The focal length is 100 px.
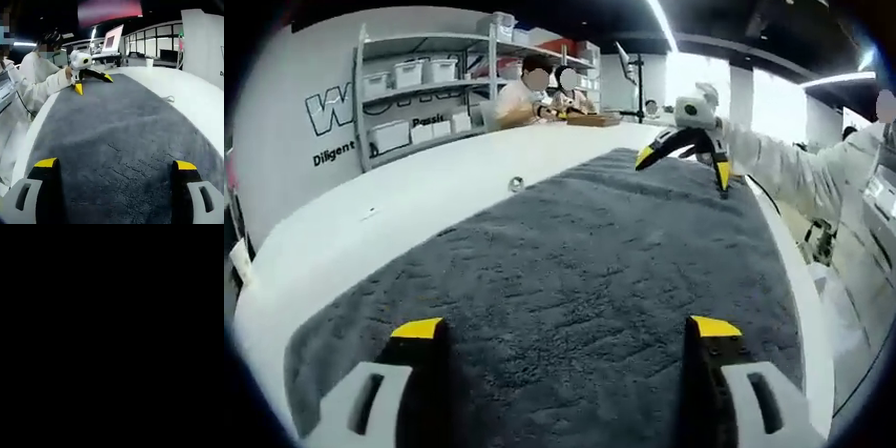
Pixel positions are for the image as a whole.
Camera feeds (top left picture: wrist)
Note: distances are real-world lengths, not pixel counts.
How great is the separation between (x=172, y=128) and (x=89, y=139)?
15.4cm

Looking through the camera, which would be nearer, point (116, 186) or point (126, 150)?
point (116, 186)

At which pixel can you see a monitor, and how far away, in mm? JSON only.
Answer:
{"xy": [111, 40], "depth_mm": 666}

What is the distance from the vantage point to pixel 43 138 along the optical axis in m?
0.161

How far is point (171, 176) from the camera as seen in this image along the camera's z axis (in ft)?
0.293

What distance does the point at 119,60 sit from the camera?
32.14 inches

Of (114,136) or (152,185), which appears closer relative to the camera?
(152,185)

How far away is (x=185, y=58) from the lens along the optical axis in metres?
1.834

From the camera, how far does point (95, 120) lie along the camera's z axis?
0.201 metres

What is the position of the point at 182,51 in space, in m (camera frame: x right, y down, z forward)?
(1.835, -1.603, 1.729)

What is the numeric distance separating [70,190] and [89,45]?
7.545m

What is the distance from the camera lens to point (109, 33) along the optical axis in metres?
0.695

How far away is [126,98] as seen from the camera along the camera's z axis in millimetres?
276

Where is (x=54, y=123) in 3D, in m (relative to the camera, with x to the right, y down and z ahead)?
(-0.135, 0.024, 0.203)

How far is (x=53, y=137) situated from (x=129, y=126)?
0.149 meters

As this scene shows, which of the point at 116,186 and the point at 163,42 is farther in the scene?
the point at 163,42

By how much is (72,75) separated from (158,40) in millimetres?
4877

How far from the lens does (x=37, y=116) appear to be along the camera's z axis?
23.8 centimetres
